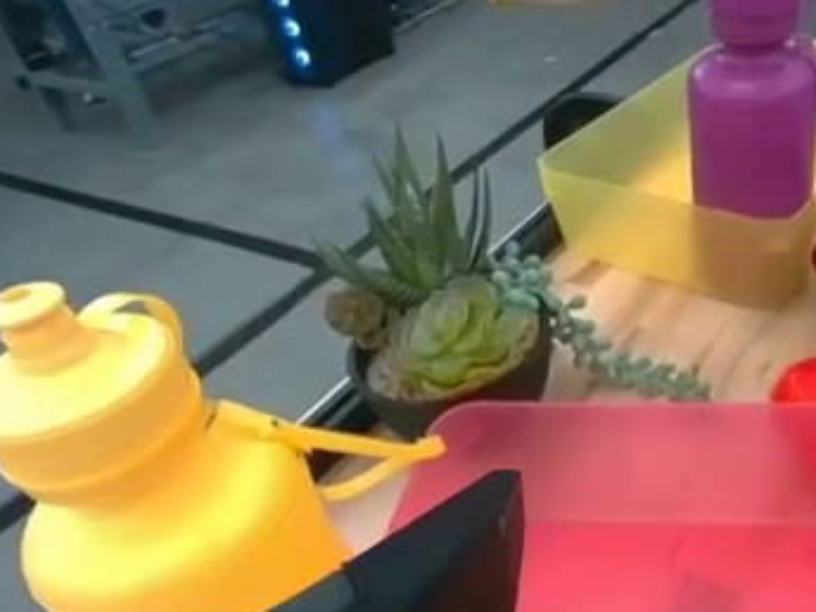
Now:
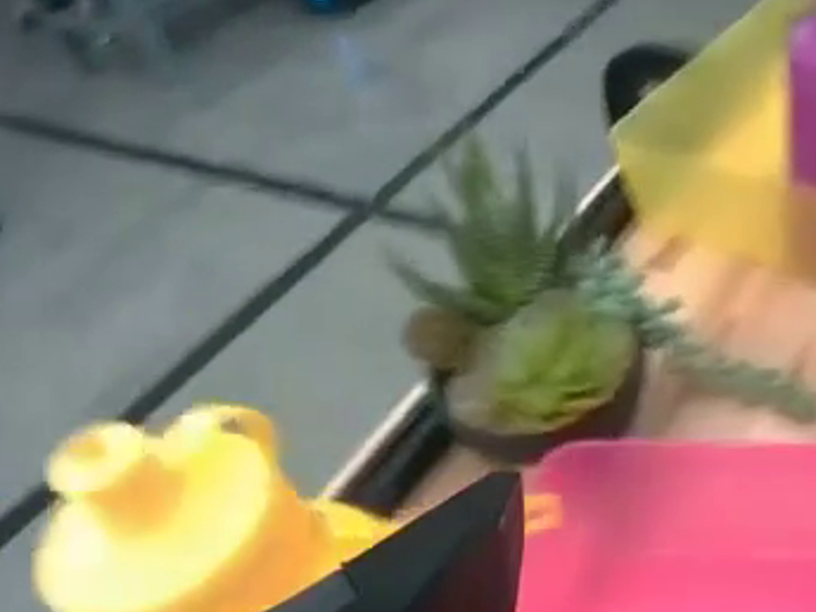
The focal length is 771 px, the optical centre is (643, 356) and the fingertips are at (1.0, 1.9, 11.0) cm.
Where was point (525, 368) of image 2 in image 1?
[435, 340]
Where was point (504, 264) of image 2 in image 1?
[422, 252]
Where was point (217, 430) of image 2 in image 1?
[131, 307]
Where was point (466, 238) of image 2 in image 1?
[389, 229]
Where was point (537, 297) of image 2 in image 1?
[450, 282]
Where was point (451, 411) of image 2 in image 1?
[371, 388]
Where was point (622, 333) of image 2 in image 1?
[528, 318]
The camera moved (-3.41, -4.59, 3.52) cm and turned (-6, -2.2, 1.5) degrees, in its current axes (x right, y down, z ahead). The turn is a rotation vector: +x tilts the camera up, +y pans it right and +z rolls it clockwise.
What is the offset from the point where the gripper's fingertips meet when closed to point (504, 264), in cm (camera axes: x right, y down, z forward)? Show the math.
Same point in image 1: (422, 252)
Lens distortion: small
With the camera's turn undone = (422, 252) rotated by (6, 2.2, -1.5) degrees = (446, 175)
Shift in y = 175 - 264 = -89 px
Pixels from centre = 175 - 356 = -181 px
Depth = (focal length × move down - pixels from centre × move ahead) / shift = (771 × (-4.59) - (-181) × 3.52) / (-89) = (-3538.89 - (-637.12)) / (-89) = -2901.77 / (-89) = 32.6 cm
Right of the camera = (x - centre x) × depth / focal length = (504 - 643) × 32.6 / 771 = -5.9 cm
Down from the camera = (y - centre y) × depth / focal length = (264 - 356) × 32.6 / 771 = -3.9 cm
From the fingertips = (right, down, depth) - fingertips = (-5.9, -3.9, 32.6) - (1.0, 1.9, 11.0) = (-6.9, -5.8, 21.6) cm
Would the fingertips close on that exact spot? no
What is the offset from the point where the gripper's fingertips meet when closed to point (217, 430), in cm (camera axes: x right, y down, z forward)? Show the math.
Same point in image 1: (131, 307)
Lens distortion: small
With the camera's turn undone = (131, 307) rotated by (6, 2.2, -1.5) degrees = (165, 240)
Shift in y = 240 - 430 = -190 px
Pixels from centre = 240 - 356 = -116 px
Depth = (focal length × move down - pixels from centre × move ahead) / shift = (771 × (-4.59) - (-116) × 3.52) / (-190) = (-3538.89 - (-408.32)) / (-190) = -3130.57 / (-190) = 16.5 cm
Right of the camera = (x - centre x) × depth / focal length = (217 - 643) × 16.5 / 771 = -9.1 cm
Down from the camera = (y - centre y) × depth / focal length = (430 - 356) × 16.5 / 771 = 1.6 cm
From the fingertips = (right, down, depth) - fingertips = (-9.1, 1.6, 16.5) - (1.0, 1.9, 11.0) = (-10.1, -0.3, 5.5) cm
Would the fingertips close on that exact spot? no
